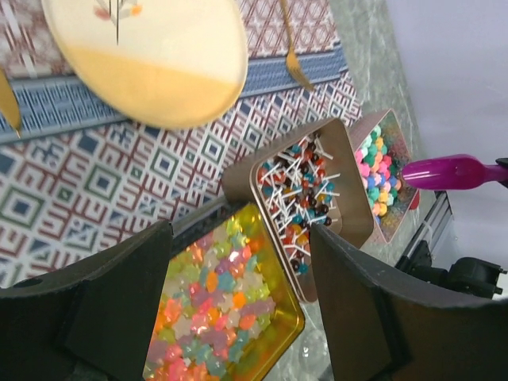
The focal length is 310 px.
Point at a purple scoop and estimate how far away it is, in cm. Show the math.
Location: (461, 171)
Edge pixels: (454, 155), (455, 189)
Size in the image = √((455 − 454)² + (189 − 155)²) = 34 px
True size ≈ 5.6 cm
Depth = focal length × true size ÷ size in the image = 310 × 5.6 ÷ 34 = 51.1 cm
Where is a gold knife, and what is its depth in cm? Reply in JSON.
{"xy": [14, 117], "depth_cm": 23.2}
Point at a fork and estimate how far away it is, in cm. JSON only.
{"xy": [294, 67], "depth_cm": 43.8}
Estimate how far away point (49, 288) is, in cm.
6.9
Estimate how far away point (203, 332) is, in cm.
32.0
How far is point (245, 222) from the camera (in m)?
0.35
